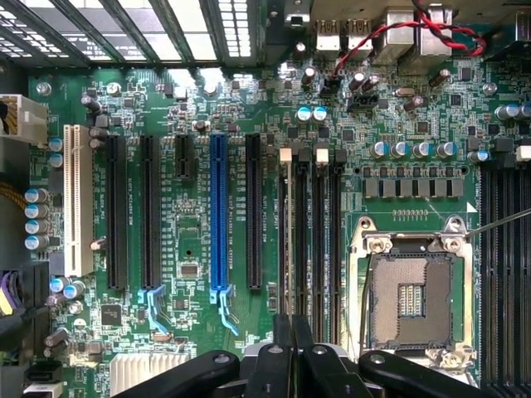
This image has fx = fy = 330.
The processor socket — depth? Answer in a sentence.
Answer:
The processor socket sits 0.198 m from the camera.
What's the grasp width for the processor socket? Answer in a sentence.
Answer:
In reality, the processor socket is 0.050 m wide.
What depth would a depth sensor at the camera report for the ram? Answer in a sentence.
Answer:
The estimated depth of the ram from the camera is 0.190 m.
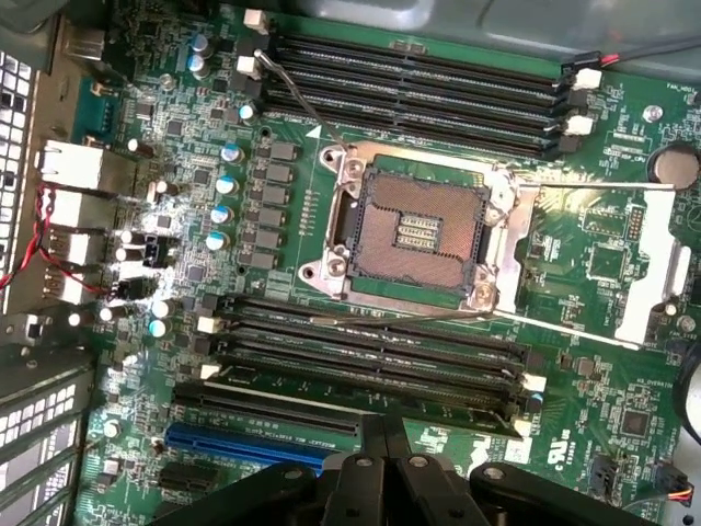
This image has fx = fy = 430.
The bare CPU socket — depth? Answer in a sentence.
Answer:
The bare CPU socket sits 0.205 m from the camera.
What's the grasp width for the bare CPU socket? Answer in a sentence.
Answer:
In reality, the bare CPU socket is 0.086 m wide.
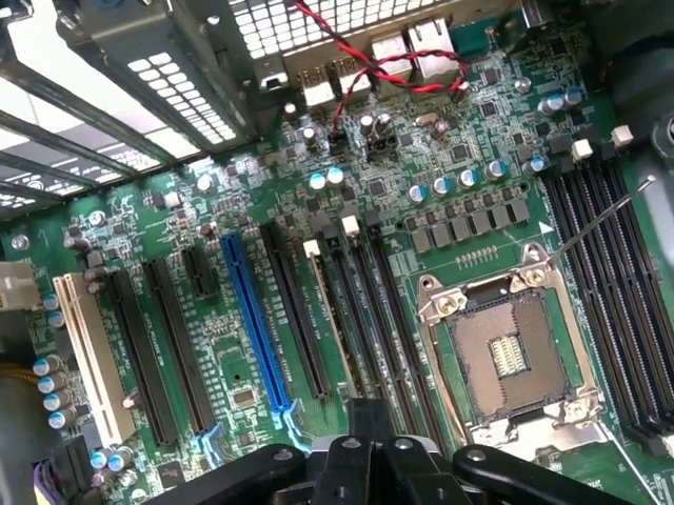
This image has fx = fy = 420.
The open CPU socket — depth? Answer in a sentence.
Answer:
The open CPU socket sits 0.210 m from the camera.
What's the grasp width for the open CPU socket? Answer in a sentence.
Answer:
In reality, the open CPU socket is 0.078 m wide.
